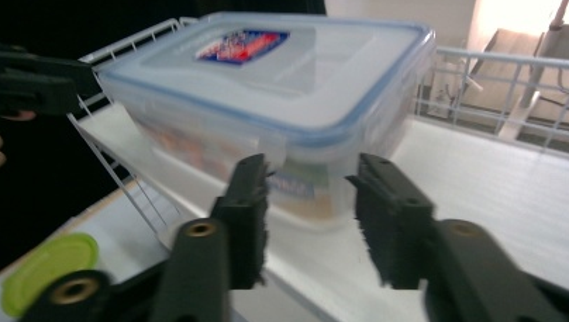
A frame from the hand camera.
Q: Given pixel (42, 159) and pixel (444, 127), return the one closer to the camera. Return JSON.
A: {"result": "pixel (444, 127)"}
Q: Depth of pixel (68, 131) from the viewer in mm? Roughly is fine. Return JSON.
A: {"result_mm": 1068}
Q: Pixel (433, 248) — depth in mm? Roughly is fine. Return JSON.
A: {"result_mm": 68}
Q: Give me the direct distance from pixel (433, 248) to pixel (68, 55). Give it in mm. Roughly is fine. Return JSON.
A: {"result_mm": 1260}
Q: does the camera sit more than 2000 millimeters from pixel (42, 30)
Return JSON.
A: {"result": false}
